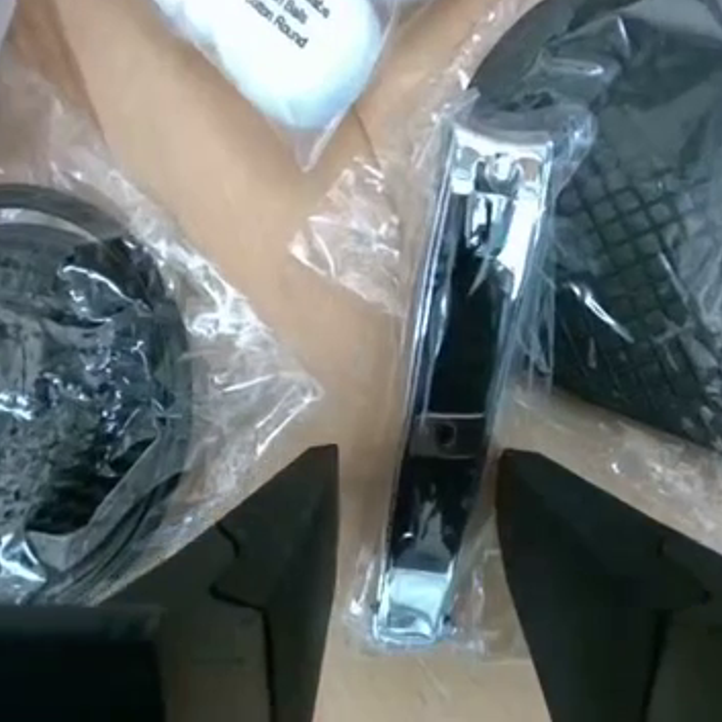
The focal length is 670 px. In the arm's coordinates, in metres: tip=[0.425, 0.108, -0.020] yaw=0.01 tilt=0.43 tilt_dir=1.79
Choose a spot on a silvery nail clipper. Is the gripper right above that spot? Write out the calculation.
Silvery nail clipper: pixel (442, 375)
Spot straight below the gripper: (420, 470)
Error right in the picture ~ 0.003 m
Error up in the picture ~ 0.015 m
Picture right, in the arm's axes = (cos(yaw), sin(yaw)) = (cos(0.01), sin(0.01)) = (1.000, 0.010)
Picture up, in the arm's axes = (-sin(yaw), cos(yaw)) = (-0.010, 1.000)
Move = error right * picture right + error up * picture up = 0.003 * (1.000, 0.010) + 0.015 * (-0.010, 1.000) = (0.003, 0.015) m
New position = tip + move = (0.425, 0.108) + (0.003, 0.015) = (0.428, 0.123) m
Length of the move = sqrt(0.003**2 + 0.015**2) = 0.015 m
Lined up (within 0.02 m)? 0.015 < 0.02, so yes
